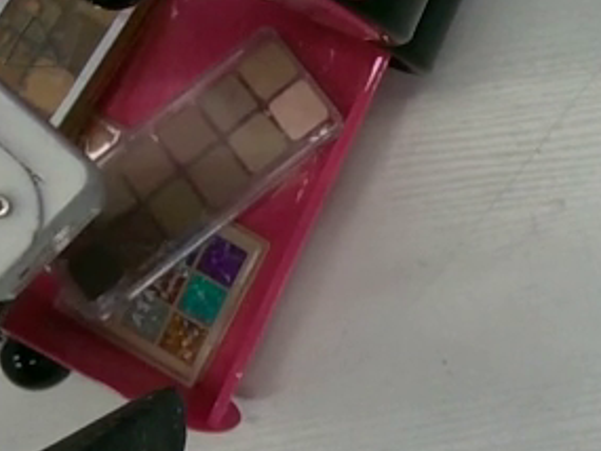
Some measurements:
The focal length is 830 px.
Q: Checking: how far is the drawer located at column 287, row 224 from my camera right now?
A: 34.6 centimetres
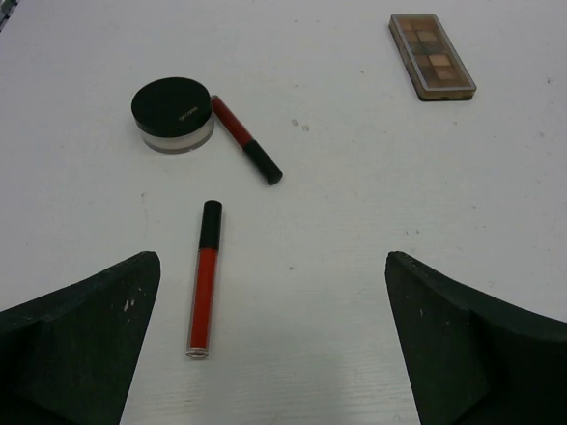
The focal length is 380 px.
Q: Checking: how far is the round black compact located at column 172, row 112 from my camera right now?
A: 29.0 centimetres
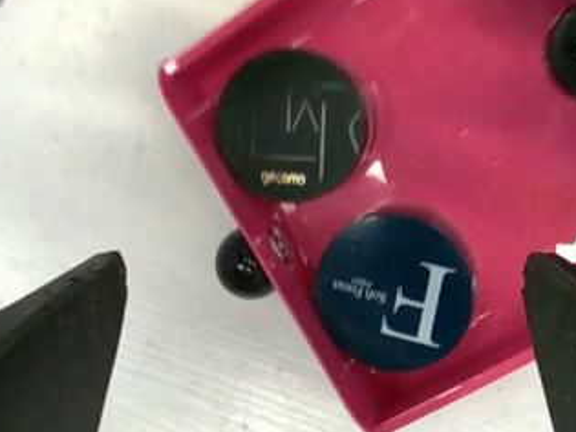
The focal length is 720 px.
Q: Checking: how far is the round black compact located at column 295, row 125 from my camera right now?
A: 28.2 centimetres
